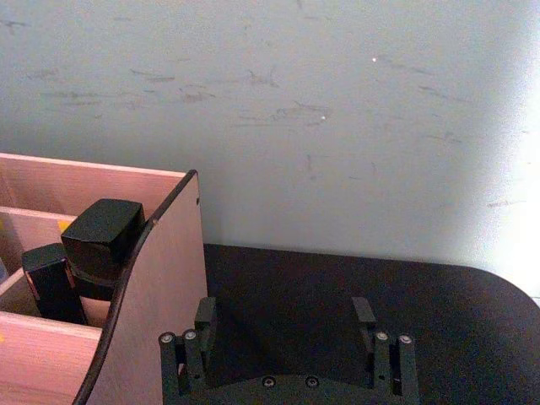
> Given point (x=483, y=346) and point (x=132, y=279), return the one closer to the camera.
Point (x=132, y=279), it seems.
> Given point (x=282, y=231) and point (x=126, y=341), return the one closer to the camera.
Point (x=126, y=341), it seems.
> Given point (x=193, y=299) and point (x=288, y=210), return the one closer to the camera.
Point (x=193, y=299), it seems.
